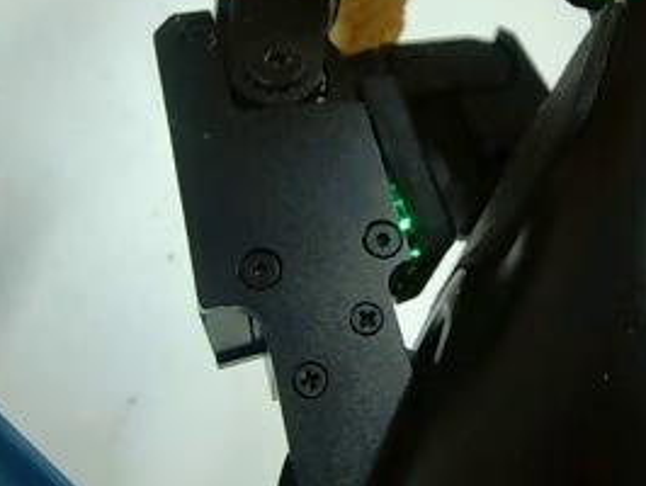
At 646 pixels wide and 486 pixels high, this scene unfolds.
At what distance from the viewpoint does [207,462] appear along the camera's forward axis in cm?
23.7

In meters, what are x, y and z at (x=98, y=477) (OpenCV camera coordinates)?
(-0.058, 0.061, 0.217)

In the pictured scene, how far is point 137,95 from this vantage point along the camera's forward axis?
0.23m

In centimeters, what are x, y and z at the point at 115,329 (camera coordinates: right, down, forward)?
(-5.8, 2.3, 22.3)

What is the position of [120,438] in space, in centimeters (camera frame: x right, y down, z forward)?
(-5.4, 5.2, 22.2)

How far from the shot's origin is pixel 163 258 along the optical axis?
23.5 centimetres

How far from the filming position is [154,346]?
0.23 meters

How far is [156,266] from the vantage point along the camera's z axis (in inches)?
9.17

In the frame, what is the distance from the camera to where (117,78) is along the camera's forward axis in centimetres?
23.0

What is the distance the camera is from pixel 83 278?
21.9 cm

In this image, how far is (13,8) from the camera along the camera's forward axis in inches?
8.36

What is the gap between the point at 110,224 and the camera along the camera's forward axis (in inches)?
8.87
